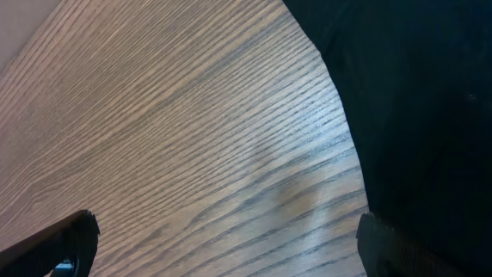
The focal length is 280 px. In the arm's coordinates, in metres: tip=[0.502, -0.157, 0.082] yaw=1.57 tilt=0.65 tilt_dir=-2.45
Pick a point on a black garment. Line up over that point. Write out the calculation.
Black garment: pixel (404, 26)
Where the gripper would land: (289, 186)
Error right in the image ≈ 0.063 m
Error up in the image ≈ 0.090 m
Image right, in the arm's axes = (cos(yaw), sin(yaw)) = (cos(1.57), sin(1.57)) = (0.001, 1.000)
Image up, in the arm's axes = (-sin(yaw), cos(yaw)) = (-1.000, 0.001)
Move = error right × image right + error up × image up = 0.063 × (0.001, 1.000) + 0.090 × (-1.000, 0.001) = (-0.090, 0.063) m
Target = tip + move = (0.502, -0.157) + (-0.090, 0.063) = (0.412, -0.094) m
Distance to move = √((-0.090)² + 0.063²) = 0.110 m
Lined up to begin with (within 0.02 m)? 0.110 ≥ 0.02, so no
